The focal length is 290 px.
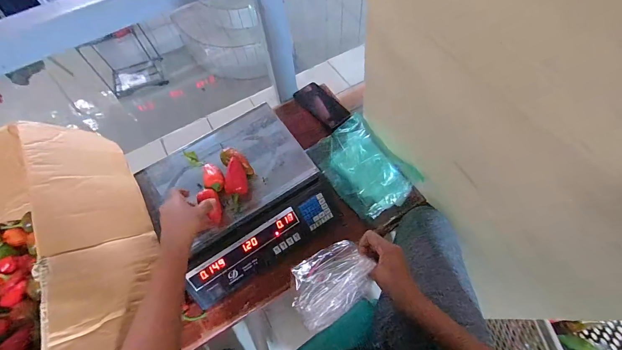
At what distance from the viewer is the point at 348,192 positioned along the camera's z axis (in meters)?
0.667

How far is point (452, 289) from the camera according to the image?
0.505 m

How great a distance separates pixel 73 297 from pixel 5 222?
487 millimetres

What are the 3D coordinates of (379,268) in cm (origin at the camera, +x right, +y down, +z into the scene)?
(11.1, 15.1, 47.3)

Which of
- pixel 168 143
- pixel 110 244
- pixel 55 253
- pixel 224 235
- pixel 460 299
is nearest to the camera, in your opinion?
pixel 55 253

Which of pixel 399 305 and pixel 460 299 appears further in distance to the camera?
pixel 460 299

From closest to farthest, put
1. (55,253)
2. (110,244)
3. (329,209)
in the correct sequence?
(55,253) → (110,244) → (329,209)

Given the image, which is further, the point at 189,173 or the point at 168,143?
the point at 168,143

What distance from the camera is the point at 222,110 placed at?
4.185 feet

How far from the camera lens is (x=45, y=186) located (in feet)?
1.492

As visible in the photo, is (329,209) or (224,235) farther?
(329,209)

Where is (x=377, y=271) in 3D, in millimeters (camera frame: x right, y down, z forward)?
(107, 155, 473)

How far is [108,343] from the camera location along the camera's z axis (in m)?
0.369

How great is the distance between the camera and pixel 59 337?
34.5cm

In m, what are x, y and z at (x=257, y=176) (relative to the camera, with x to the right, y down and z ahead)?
(-0.109, 0.002, 0.595)

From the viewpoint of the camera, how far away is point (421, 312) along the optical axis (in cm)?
42.6

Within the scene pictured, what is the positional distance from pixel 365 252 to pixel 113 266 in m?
0.388

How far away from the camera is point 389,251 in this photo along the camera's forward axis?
0.480m

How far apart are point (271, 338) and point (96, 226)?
663mm

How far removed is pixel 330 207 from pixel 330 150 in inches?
6.00

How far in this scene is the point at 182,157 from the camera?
0.630 metres

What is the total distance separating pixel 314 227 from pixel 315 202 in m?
0.054

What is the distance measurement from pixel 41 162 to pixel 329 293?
51.0 cm
